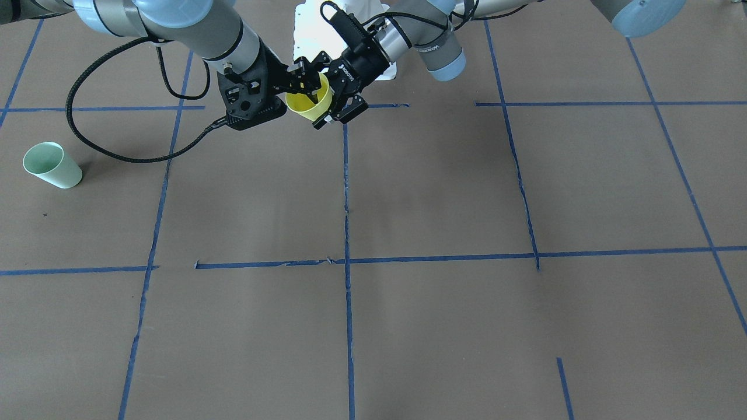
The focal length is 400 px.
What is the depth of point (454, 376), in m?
0.752
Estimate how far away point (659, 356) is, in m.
0.781
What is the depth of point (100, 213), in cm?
85.1
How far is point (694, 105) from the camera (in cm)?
105.6
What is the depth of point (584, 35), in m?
1.131
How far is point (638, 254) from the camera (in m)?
0.875
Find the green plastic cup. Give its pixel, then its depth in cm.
(48, 160), 85.0 cm
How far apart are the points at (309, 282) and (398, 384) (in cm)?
26.0
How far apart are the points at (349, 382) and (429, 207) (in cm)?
39.3
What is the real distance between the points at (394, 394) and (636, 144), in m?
0.823
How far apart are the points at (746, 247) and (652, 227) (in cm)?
20.6
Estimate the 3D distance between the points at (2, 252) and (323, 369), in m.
0.688
